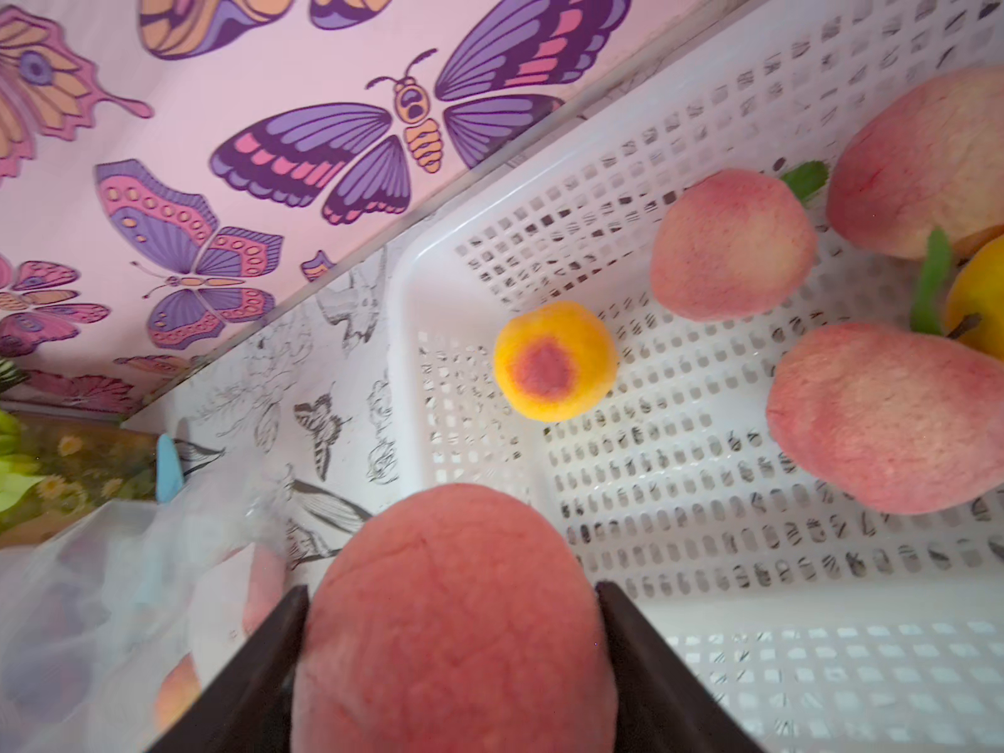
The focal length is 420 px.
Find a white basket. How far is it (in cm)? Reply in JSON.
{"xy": [866, 631], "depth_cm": 18.9}
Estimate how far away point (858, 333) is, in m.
0.17
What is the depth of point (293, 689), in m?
0.08
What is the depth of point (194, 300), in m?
0.54
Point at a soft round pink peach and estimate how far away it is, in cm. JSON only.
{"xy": [457, 657], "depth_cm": 6.4}
